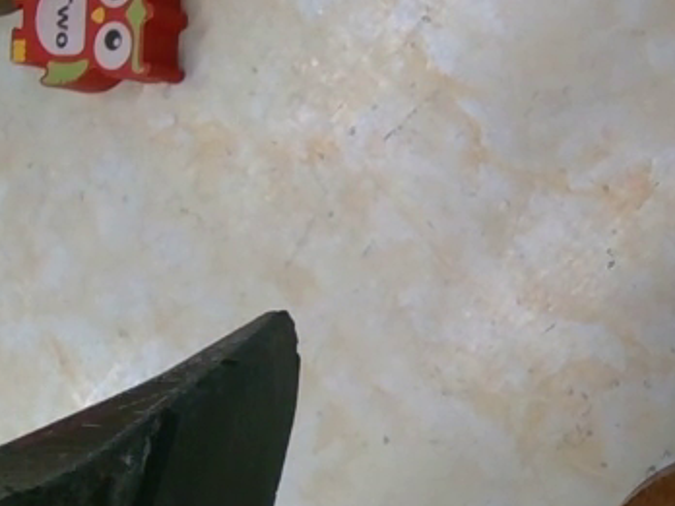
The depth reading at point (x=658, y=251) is 24.7cm.
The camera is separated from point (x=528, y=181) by 26.9cm.
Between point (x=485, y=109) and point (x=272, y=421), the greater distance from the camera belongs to point (x=485, y=109).
